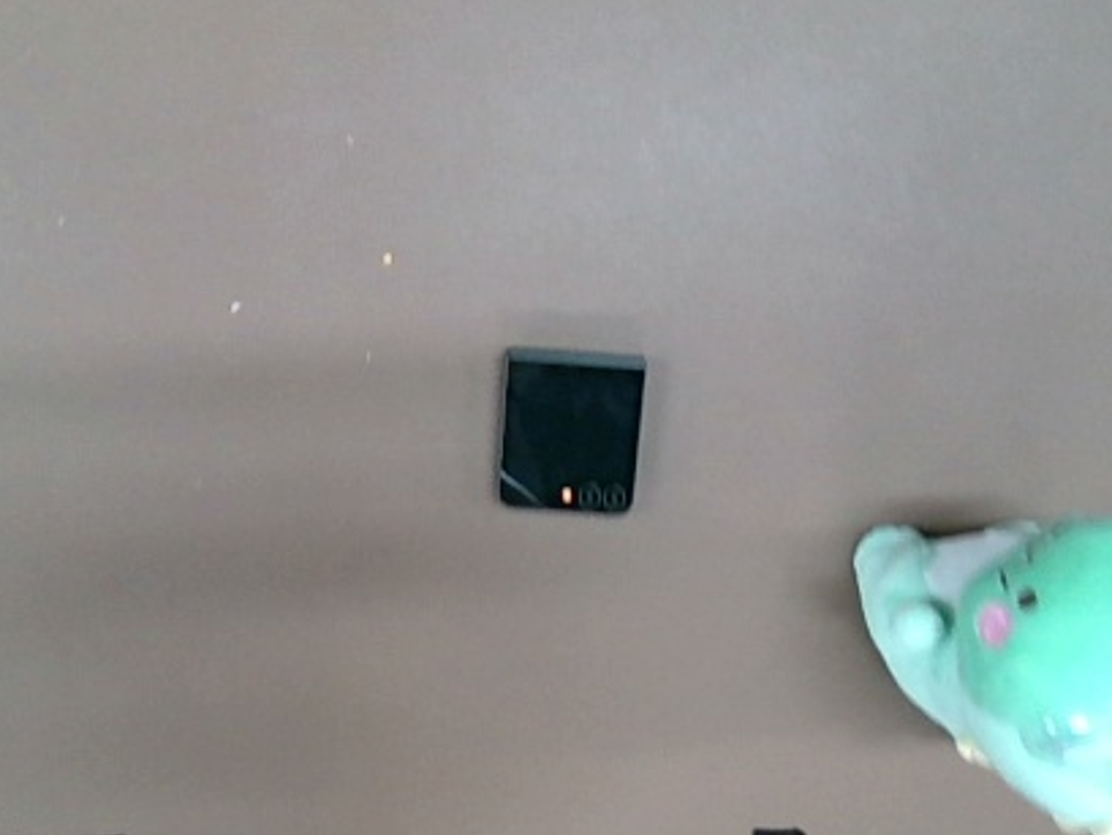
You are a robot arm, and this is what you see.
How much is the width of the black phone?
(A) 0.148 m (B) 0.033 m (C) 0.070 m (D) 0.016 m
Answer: C
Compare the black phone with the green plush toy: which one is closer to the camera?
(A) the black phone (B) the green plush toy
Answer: B
